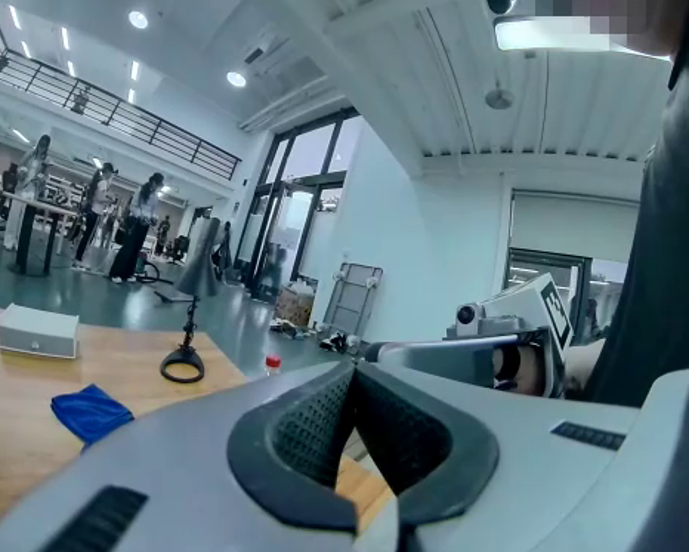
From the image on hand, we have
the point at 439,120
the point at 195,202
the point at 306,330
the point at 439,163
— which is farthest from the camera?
the point at 195,202

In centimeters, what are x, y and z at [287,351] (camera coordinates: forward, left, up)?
(238.3, 62.3, -83.3)

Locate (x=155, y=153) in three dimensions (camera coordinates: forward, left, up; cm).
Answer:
(381.1, 438.1, 270.4)

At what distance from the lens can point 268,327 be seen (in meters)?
2.928

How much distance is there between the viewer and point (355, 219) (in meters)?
3.107

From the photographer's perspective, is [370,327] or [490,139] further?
[370,327]

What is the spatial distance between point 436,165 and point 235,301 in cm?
376.2

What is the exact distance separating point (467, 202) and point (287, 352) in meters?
2.630

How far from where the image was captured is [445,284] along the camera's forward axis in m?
2.304

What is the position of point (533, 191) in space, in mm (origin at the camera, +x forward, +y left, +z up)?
(1991, -2188, 938)

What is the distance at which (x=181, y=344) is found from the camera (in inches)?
30.84

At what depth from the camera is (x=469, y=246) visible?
2.216m

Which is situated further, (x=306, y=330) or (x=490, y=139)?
(x=306, y=330)

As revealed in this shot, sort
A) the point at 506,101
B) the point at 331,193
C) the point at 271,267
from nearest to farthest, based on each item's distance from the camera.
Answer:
the point at 506,101 → the point at 331,193 → the point at 271,267

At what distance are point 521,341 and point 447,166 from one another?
9.342ft

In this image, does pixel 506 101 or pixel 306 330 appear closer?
pixel 506 101

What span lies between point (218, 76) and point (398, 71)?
188.33 inches

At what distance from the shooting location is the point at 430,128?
6.481ft

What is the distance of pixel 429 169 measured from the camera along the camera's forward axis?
249.1cm

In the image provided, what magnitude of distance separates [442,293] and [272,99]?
562.2 cm

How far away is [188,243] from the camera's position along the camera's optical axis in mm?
5163

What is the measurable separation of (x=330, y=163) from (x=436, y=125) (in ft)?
8.086

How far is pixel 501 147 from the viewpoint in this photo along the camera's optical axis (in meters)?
1.875
